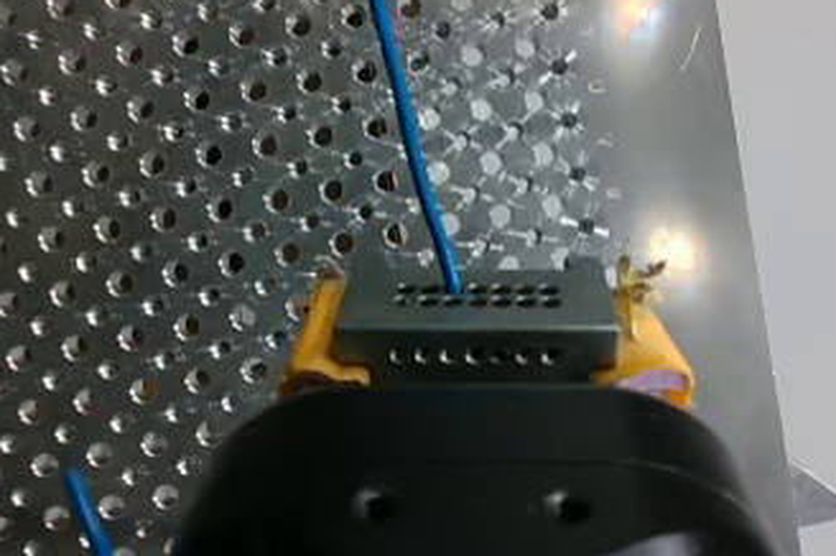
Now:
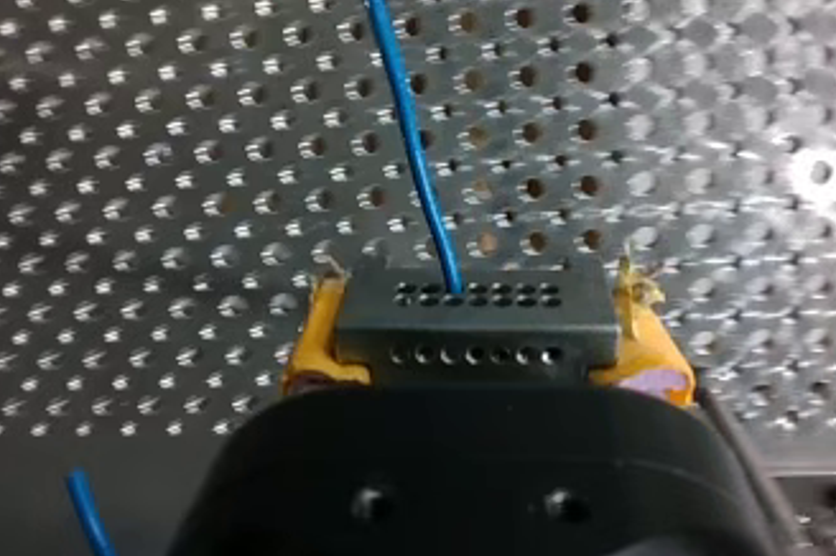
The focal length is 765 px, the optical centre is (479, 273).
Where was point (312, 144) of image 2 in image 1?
[18, 354]
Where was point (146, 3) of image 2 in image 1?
out of view
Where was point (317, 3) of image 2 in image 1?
[7, 216]
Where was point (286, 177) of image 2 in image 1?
out of view
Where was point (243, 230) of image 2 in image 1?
out of view
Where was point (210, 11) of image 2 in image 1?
out of view
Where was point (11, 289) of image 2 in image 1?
out of view
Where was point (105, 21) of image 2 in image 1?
out of view
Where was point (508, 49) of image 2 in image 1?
[210, 239]
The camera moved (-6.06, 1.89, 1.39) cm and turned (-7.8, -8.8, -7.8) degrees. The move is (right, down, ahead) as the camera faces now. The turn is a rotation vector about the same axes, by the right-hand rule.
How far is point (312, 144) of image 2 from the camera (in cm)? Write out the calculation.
Same point in image 1: (18, 354)
Lens distortion: small
With the camera's turn undone = (18, 354) rotated by (7.8, 8.8, 7.8) degrees = (166, 197)
Disparity in x = 166 - 312 = -146 px
Pixels from centre = 166 - 479 = -313 px
Depth = (focal length · move right - pixels from centre · move ahead) / disparity = (765 · (-6.06) - (-313) · 1.39) / (-146) = (-4635.9 - (-435.07)) / (-146) = -4200.83 / (-146) = 28.8 cm
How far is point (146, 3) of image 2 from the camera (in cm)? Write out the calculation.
Same point in image 1: out of view, so can't triangulate
Depth ≈ 29.4 cm
